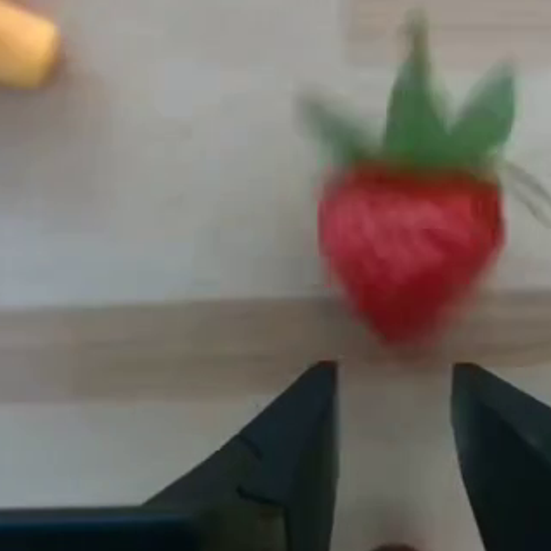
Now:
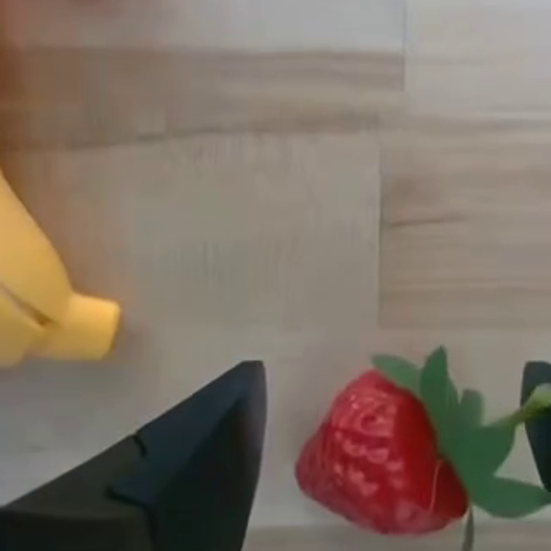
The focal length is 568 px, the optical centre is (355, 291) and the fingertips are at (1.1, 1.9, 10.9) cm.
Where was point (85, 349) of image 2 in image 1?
[9, 64]
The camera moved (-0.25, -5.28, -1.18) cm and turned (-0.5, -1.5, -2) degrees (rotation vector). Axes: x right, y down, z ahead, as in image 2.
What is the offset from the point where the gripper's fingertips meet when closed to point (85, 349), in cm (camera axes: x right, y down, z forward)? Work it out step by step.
Same point in image 1: (9, 64)
Lens distortion: small
Without the rotation = (9, 64) rotated by (0.5, 1.5, 2) degrees = (36, 50)
Parallax in y = 50 - 349 = -299 px
Pixels from centre = 50 - 291 = -241 px
Depth = (focal length * move down - pixels from centre * move ahead) / parallax = (568 * (-5.28) - (-241) * (-1.18)) / (-299) = (-2999.04 - 284.38) / (-299) = -3283.42 / (-299) = 11.0 cm
Right of the camera = (x - centre x) * depth / focal length = (85 - 355) * 11.0 / 568 = -5.2 cm
Down from the camera = (y - centre y) * depth / focal length = (349 - 291) * 11.0 / 568 = 1.1 cm
Offset = (right, down, depth) - fingertips = (-5.2, 1.1, 11.0) - (1.1, 1.9, 10.9) = (-6.3, -0.8, 0.1) cm
Between the fingers? no
